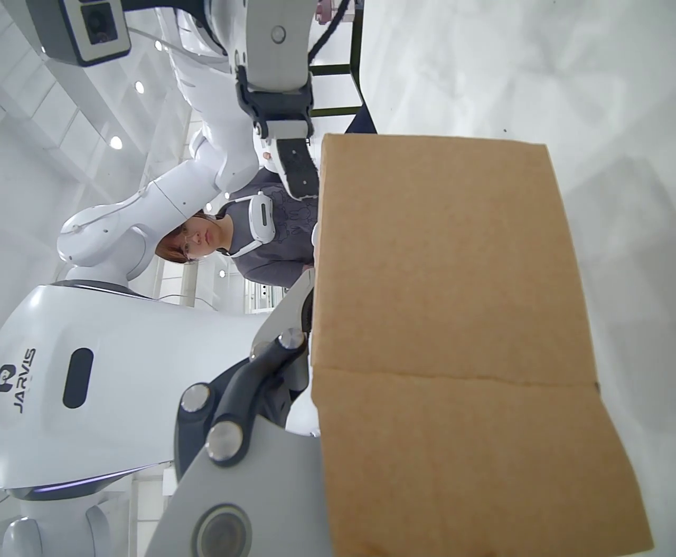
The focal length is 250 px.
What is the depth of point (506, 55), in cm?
14.8
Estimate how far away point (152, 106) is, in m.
5.153
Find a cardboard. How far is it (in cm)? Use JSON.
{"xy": [468, 432], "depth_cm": 4.8}
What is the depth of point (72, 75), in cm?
351.0
